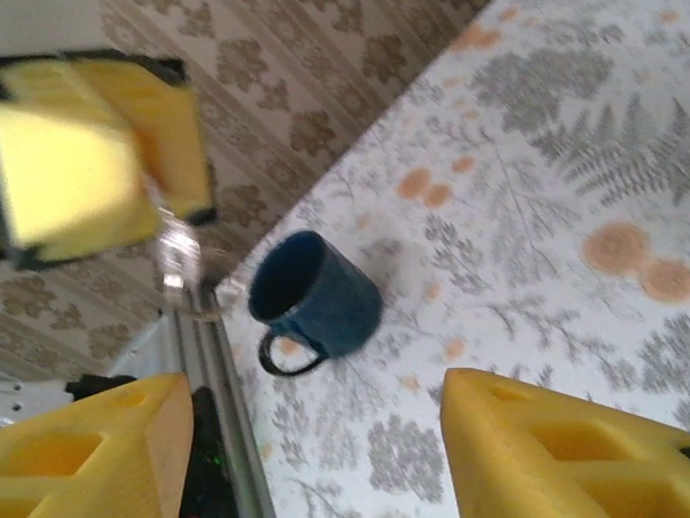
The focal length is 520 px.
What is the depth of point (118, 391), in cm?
8.3
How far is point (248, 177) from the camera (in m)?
0.724
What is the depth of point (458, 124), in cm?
54.3
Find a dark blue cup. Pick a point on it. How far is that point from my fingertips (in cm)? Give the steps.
Where the fingertips would meet: at (316, 396), depth ≈ 9.3 cm
Dark blue cup: at (313, 299), depth ≈ 40.2 cm
Ahead = object depth − fingertip depth = 40.2 − 9.3 = 30.9 cm
Right of the fingertips ≈ 0.1 cm
Down from the fingertips ≈ 4.2 cm
Straight-line distance = √(ahead² + right² + down²) = √(30.9² + 0.1² + 4.2²) = 31.2 cm
